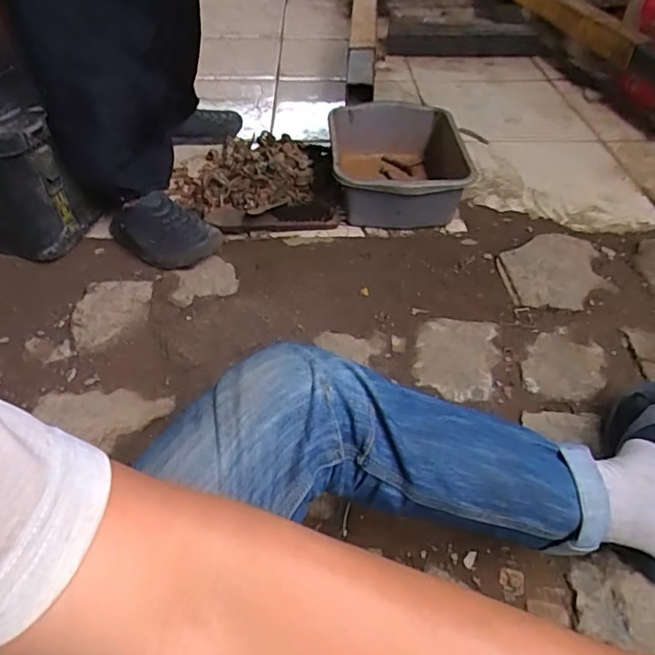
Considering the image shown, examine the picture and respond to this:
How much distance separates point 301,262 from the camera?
39.03 inches

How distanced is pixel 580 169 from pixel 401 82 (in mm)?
543

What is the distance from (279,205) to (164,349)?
0.366 m

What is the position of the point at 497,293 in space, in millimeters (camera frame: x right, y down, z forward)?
(278, -56, 903)

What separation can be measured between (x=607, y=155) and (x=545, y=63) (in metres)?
0.449

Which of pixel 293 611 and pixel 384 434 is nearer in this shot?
pixel 293 611

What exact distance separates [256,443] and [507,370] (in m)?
0.482

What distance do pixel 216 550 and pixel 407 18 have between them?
2.065 m

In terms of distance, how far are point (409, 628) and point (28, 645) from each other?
135 millimetres

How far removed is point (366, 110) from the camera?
115.3 cm

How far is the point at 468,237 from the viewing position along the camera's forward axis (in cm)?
103.2

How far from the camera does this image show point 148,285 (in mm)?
903

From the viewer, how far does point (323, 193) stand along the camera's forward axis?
1.109 metres

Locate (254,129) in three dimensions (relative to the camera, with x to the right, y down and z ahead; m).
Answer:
(-0.179, -0.488, 1.355)

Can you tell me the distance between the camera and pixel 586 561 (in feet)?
1.920

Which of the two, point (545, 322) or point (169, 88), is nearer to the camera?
point (545, 322)

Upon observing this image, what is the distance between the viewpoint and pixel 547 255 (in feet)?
3.129

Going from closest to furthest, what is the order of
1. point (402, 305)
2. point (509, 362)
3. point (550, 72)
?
point (509, 362) < point (402, 305) < point (550, 72)

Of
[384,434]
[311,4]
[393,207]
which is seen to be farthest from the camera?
[311,4]

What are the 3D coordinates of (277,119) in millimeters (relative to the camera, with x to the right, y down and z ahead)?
(-123, -509, 1349)

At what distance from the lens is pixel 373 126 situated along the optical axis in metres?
1.182

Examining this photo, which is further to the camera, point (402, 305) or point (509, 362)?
point (402, 305)

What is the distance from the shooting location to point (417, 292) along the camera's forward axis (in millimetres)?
920
